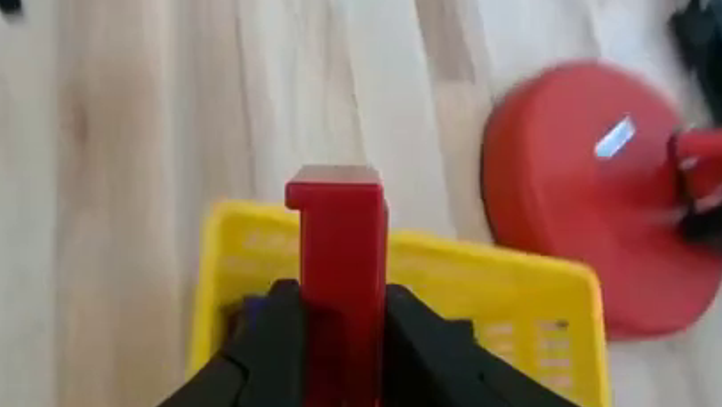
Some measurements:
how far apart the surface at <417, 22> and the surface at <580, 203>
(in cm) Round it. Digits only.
12

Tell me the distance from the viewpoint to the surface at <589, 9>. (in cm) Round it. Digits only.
38

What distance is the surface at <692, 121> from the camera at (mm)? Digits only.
396

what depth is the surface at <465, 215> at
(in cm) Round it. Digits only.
29

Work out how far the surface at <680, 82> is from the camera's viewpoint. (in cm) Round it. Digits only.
40

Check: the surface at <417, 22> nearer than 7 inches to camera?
No.

